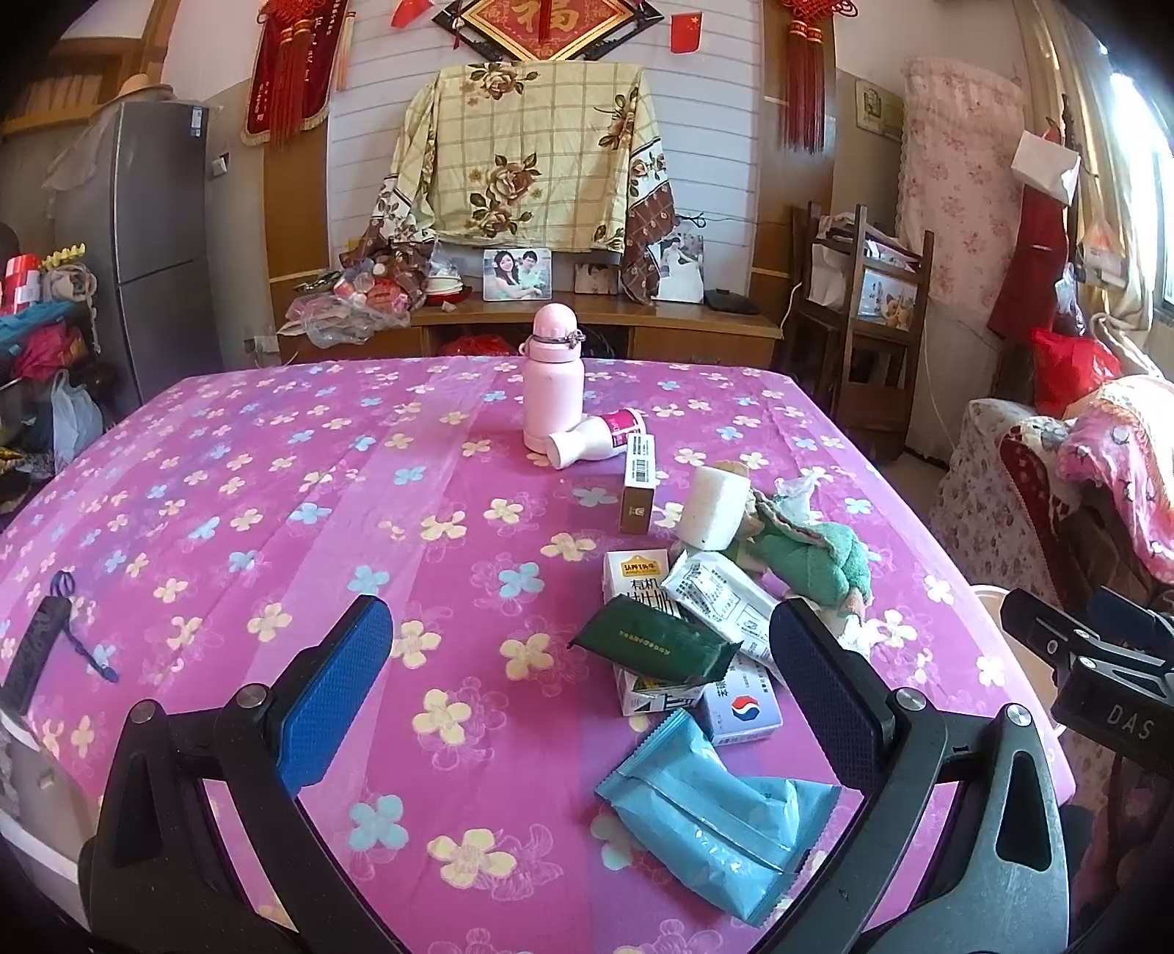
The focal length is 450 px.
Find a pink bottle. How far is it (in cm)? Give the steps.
Position in the image: (552, 376)
Edge pixels: (550, 434), (552, 302)
Span in pixels = sqrt((552 - 550)**2 + (434 - 302)**2) = 132 px
Physical span ~ 14.3 cm
Distance = focal length * physical span / span in pixels = 450 * 14.3 / 132 = 48.8 cm
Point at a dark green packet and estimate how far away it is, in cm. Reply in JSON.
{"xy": [637, 637], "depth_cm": 23.3}
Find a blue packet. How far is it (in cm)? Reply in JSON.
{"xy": [735, 839], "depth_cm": 16.1}
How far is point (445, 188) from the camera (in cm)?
133.4
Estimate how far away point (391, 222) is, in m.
1.283
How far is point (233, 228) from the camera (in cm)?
135.3
